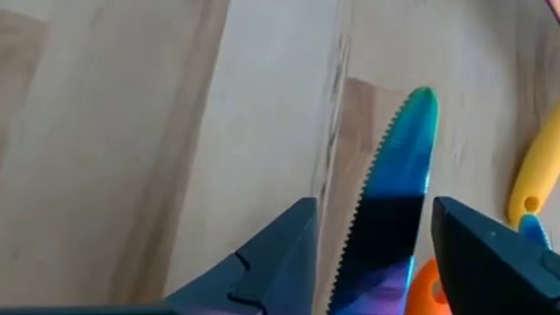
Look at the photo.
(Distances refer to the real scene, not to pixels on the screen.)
spatial distance the spot at pixel x=291, y=23 to the spot at pixel x=52, y=13: 7.0 cm
depth difference (the spot at pixel x=518, y=43 farther than the spot at pixel x=35, y=219): 6.4 cm
straight-line distance the spot at pixel x=35, y=219 to the spot at pixel x=245, y=172: 5.4 cm
the spot at pixel x=245, y=172 camera distance: 13.4 cm
the spot at pixel x=138, y=91 distance from viewpoint: 12.9 cm
est. distance the spot at pixel x=219, y=256 to the spot at pixel x=518, y=43: 15.8 cm
